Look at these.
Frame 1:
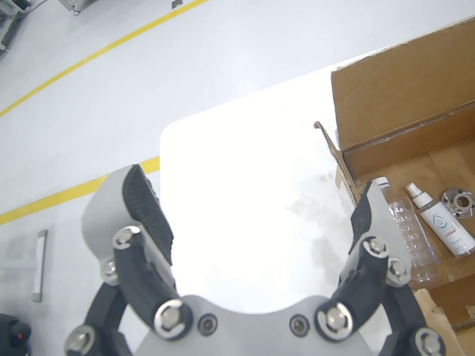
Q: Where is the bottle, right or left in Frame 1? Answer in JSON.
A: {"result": "right"}
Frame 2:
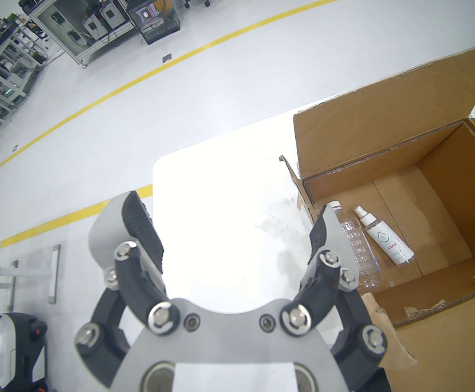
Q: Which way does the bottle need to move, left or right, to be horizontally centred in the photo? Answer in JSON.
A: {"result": "left"}
